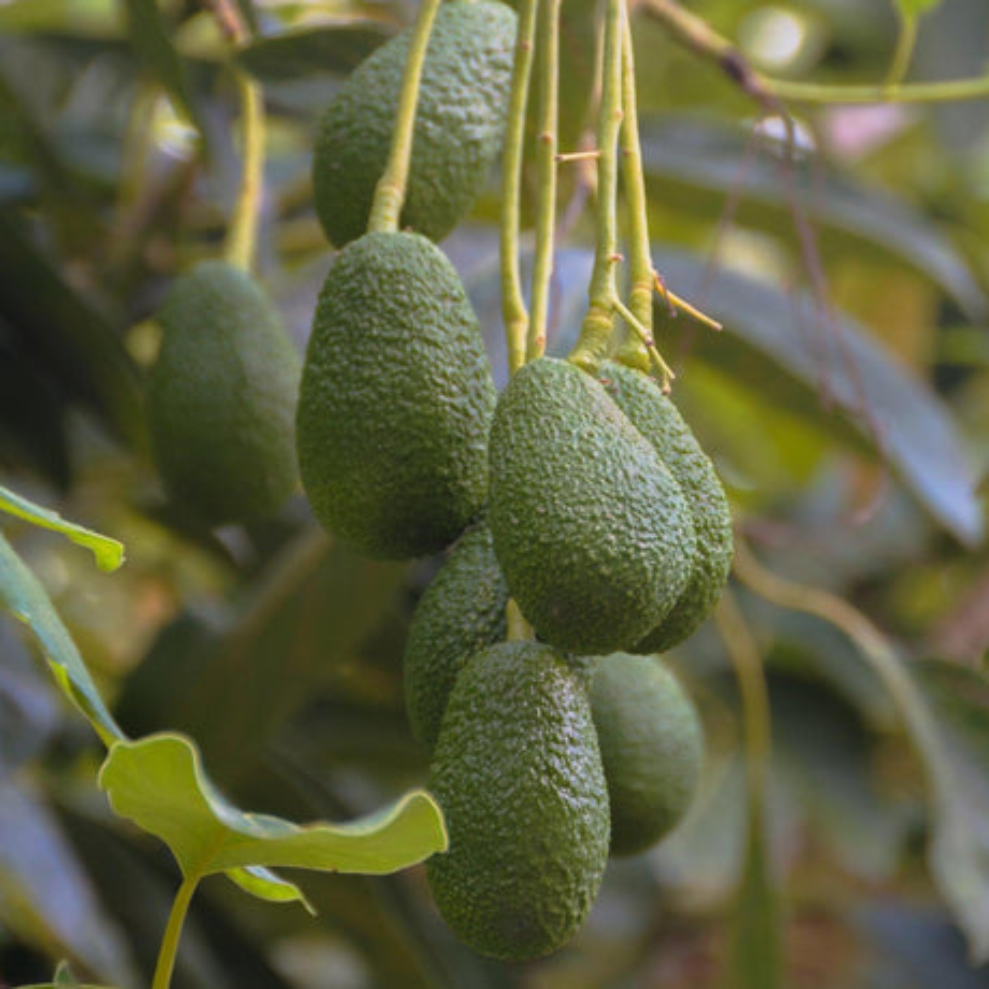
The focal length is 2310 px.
> What's the z-distance of the spot at pixel <20, 394> from the camera?
A) 22.9 in
B) 43.7 in
C) 12.0 in
B
> In this picture, how far from the camera is the spot at pixel <168, 456>?
A) 18.4 in
B) 34.2 in
B
> What distance separates the avocado stem located at <248, 177> from the green avocado located at <396, 400>?
A) 5.4 in
B) 11.2 in
C) 16.3 in
D) 7.8 in
B
> The sunlit leaf located at <250, 837> closer than 16 in to the lens?
A) No
B) Yes
A
